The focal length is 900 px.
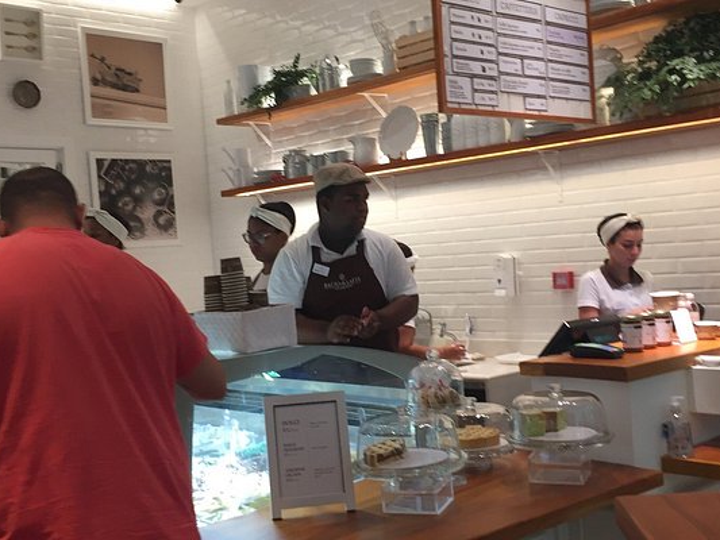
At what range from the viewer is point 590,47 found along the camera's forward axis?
13.7ft

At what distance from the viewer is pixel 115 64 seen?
7169mm

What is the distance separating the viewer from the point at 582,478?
250cm

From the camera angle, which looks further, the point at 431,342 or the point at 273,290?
the point at 431,342

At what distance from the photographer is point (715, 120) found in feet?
14.3

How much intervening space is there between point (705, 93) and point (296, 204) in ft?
11.7

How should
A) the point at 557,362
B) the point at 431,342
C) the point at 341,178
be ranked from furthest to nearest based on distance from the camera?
1. the point at 431,342
2. the point at 341,178
3. the point at 557,362

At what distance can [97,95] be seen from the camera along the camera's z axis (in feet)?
23.2

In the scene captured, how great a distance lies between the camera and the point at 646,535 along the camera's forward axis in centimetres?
160

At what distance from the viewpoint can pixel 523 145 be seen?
199 inches

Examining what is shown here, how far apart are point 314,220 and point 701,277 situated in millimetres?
3131

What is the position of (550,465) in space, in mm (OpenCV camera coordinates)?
(530, 543, 2498)

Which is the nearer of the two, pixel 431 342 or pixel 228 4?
pixel 431 342

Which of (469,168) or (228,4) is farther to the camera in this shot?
(228,4)

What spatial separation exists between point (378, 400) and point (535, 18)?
6.35ft

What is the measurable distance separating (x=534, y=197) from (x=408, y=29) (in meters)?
1.46

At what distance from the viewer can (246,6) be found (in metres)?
7.46

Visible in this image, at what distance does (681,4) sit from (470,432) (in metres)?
2.82

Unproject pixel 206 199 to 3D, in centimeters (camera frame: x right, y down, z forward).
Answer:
(-134, -62, 782)

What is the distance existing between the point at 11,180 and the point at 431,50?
3.84 metres

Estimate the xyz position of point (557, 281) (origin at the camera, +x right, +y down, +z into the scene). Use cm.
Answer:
(118, 7, 537)

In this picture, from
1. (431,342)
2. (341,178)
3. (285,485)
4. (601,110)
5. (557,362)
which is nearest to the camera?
(285,485)

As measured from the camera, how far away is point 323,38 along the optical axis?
6.80 metres
